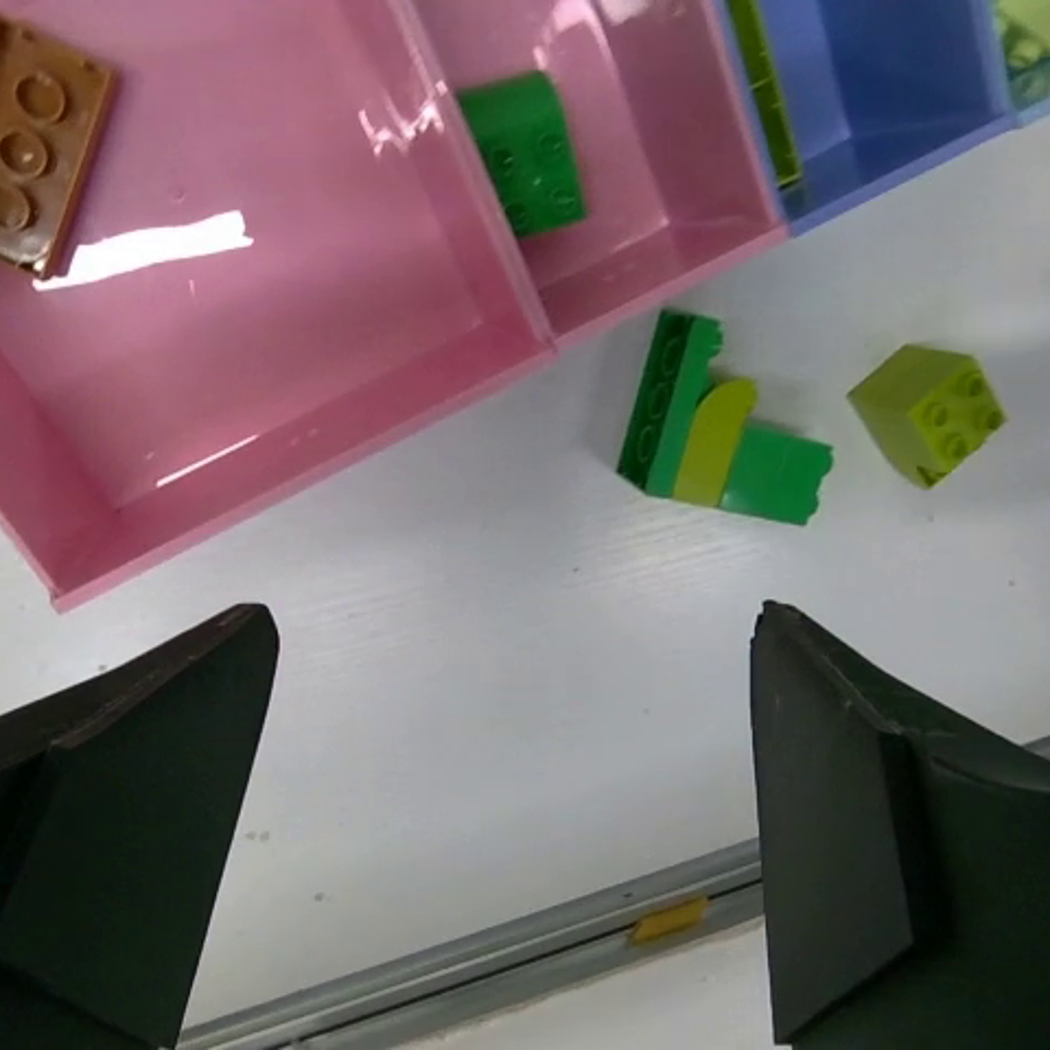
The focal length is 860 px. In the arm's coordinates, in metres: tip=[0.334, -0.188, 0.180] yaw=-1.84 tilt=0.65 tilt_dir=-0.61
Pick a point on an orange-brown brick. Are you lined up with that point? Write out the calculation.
Orange-brown brick: pixel (22, 143)
Going straight down, the gripper lands at: (384, 453)
Offset right in the picture ~ -0.100 m
Offset up in the picture ~ 0.096 m
Picture right, in the arm's axes = (cos(yaw), sin(yaw)) = (cos(-1.84), sin(-1.84)) = (-0.266, -0.964)
Picture up, in the arm's axes = (-sin(yaw), cos(yaw)) = (0.964, -0.266)
Move = offset right * picture right + offset up * picture up = -0.100 * (-0.266, -0.964) + 0.096 * (0.964, -0.266) = (0.119, 0.071) m
New position = tip + move = (0.334, -0.188) + (0.119, 0.071) = (0.453, -0.117) m
Length of the move = sqrt(0.119**2 + 0.071**2) = 0.139 m
Lined up (within 0.02 m)? 0.139 >= 0.02, so no
